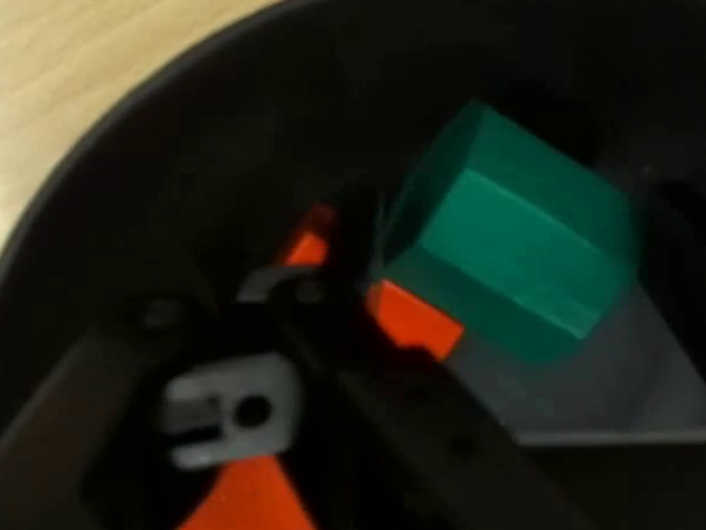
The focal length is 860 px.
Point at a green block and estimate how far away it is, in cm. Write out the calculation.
Position in the image: (512, 228)
Endpoints: (461, 323), (567, 158)
Size in the image = √((567 − 461)² + (323 − 158)²) = 196 px
Physical size ≈ 3.7 cm
Distance from the camera = focal length × physical size / size in the image = 860 × 3.7 / 196 = 16.2 cm
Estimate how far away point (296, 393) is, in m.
0.12
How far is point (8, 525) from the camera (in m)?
0.08
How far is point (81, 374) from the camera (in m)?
0.10
